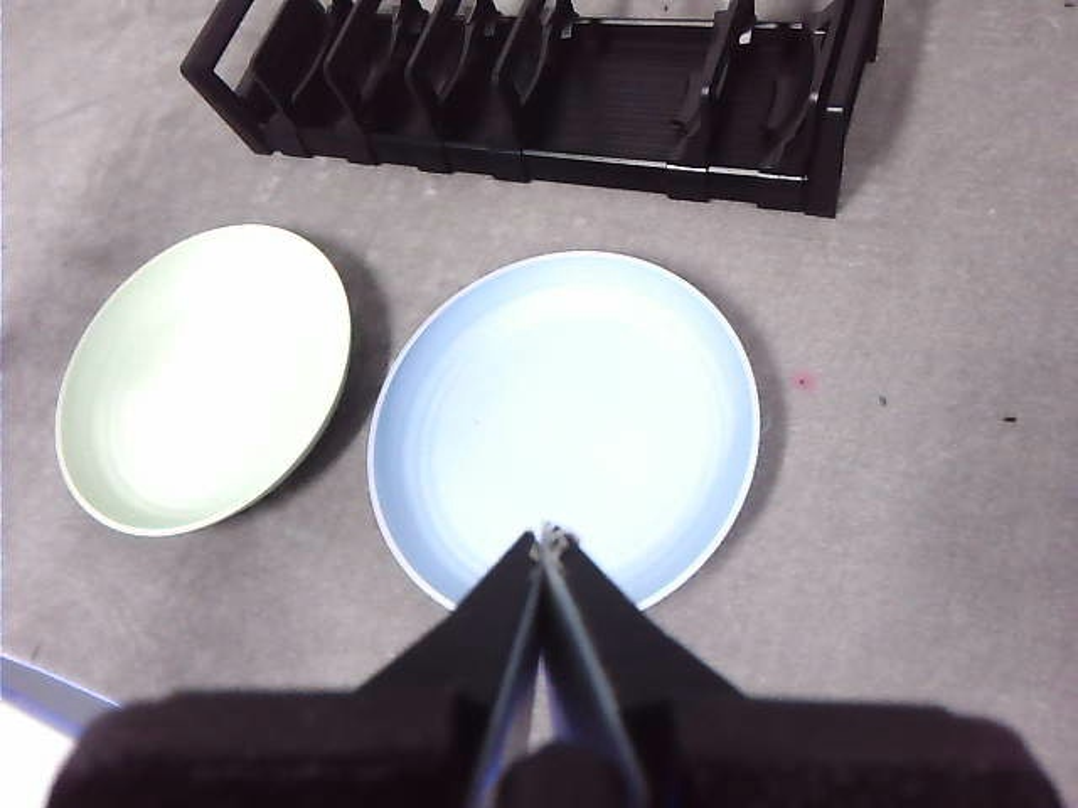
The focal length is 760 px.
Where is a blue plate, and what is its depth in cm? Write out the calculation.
Location: (566, 421)
Opposite edges: (369, 430), (760, 430)
Size in pixels = 760 - 369 = 391 px
True size ≈ 19.9 cm
Distance from the camera = focal length × true size / size in pixels = 760 × 19.9 / 391 = 38.7 cm
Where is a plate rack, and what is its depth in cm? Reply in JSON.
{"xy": [539, 85], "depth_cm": 47.8}
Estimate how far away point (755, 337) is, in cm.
39.1
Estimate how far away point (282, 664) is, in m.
0.394
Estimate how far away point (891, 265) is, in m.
0.384
